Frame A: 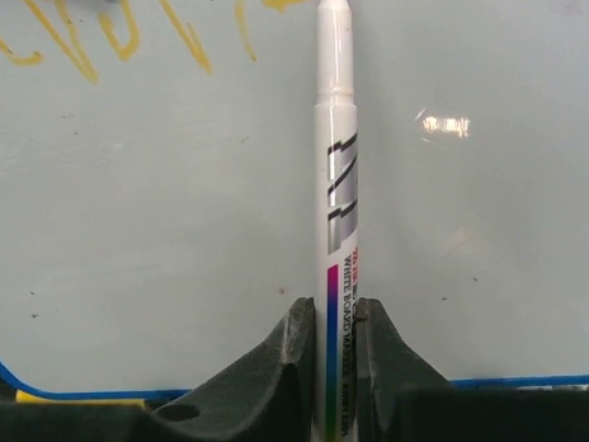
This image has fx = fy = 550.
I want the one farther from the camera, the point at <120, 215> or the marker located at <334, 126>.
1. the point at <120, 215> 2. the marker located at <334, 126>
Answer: 1
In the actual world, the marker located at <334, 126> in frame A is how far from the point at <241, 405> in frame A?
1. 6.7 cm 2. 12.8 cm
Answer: 1
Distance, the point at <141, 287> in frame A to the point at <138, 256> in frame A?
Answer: 1.7 cm.
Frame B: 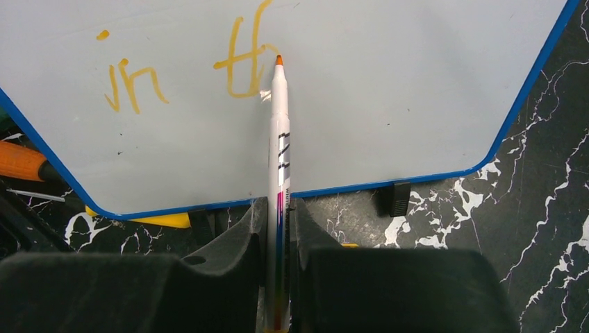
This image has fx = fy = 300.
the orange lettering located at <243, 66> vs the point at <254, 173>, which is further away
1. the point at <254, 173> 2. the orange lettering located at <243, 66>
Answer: 1
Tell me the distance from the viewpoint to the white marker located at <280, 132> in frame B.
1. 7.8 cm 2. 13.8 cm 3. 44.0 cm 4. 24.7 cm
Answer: 2
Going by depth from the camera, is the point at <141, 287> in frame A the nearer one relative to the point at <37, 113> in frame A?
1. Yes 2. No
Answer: 2
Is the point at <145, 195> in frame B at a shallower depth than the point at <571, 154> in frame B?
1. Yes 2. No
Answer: 1
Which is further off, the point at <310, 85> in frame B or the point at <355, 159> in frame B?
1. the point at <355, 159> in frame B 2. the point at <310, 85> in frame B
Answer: 1
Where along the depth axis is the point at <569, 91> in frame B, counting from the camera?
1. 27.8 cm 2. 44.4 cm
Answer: 1
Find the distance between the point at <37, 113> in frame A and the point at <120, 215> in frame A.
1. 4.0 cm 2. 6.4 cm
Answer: 1
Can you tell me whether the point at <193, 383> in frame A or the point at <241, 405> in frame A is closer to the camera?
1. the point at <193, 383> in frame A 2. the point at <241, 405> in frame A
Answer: 2
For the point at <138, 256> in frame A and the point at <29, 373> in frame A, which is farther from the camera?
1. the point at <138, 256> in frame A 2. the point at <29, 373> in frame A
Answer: 2
